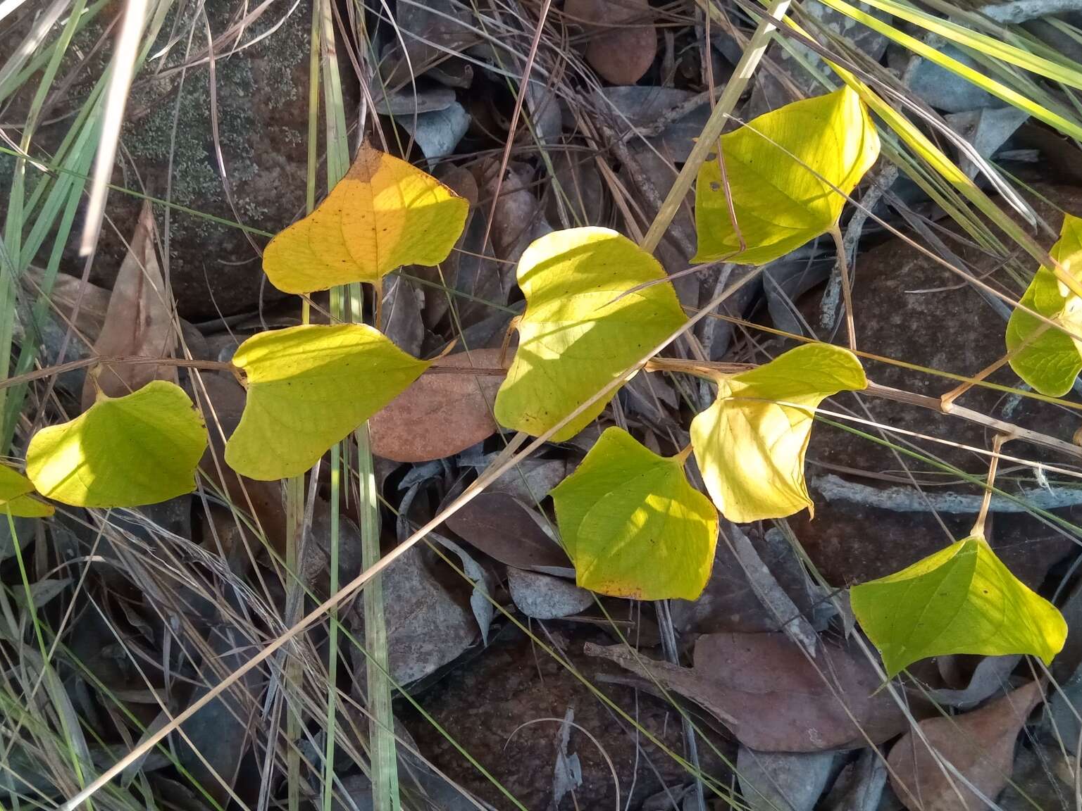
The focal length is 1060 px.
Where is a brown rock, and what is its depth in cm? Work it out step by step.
Position in the image: (953, 345)
Edge pixels: (890, 573), (1040, 186)
Span in pixels = √((1040 - 890)² + (573 - 186)²) = 415 px
Real span ≈ 13.1 cm
Depth = focal length · real span / span in pixels = 1060 · 13.1 / 415 = 33.5 cm
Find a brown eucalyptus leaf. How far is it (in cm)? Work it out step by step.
Position in the image: (777, 691)
Edge pixels: (587, 648), (1011, 755)
Span in pixels = √((1011 - 587)² + (755 - 648)²) = 437 px
Real span ≈ 13.4 cm
Depth = focal length · real span / span in pixels = 1060 · 13.4 / 437 = 32.5 cm
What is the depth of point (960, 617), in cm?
24.5
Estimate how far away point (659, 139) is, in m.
0.348
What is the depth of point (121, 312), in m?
0.316
